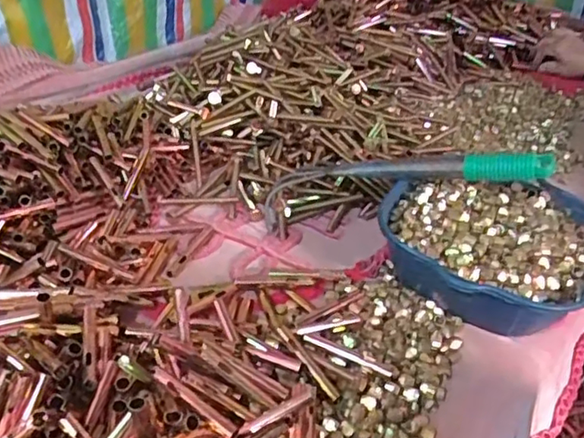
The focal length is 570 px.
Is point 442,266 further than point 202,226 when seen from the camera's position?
No

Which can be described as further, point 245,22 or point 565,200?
point 245,22

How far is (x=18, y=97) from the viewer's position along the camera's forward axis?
0.951 meters

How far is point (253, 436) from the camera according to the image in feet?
1.448

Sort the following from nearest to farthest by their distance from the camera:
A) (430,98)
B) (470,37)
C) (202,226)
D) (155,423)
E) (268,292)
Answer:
(155,423)
(268,292)
(202,226)
(430,98)
(470,37)

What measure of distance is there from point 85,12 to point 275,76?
1.427 ft

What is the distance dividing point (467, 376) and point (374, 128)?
1.281 ft

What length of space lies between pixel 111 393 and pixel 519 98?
2.872 ft

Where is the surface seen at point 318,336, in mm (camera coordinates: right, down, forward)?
(25, 108, 522)

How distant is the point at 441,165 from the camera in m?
0.601

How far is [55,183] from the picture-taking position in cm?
67.5

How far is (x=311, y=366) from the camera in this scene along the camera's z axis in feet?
1.620

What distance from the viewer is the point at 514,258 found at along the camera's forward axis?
22.03 inches

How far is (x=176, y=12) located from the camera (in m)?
1.218

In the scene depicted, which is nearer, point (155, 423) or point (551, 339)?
point (155, 423)

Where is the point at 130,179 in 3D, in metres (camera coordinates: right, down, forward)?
(-0.206, -0.050, 0.738)

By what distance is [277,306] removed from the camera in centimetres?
60.5

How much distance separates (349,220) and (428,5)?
70.7 cm

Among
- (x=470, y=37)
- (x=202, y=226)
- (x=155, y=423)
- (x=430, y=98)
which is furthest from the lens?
(x=470, y=37)

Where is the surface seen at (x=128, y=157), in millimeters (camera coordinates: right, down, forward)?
(-214, -80, 755)

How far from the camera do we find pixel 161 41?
1227 mm

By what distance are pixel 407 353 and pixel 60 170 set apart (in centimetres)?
44.7

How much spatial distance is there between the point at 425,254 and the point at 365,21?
0.662 meters
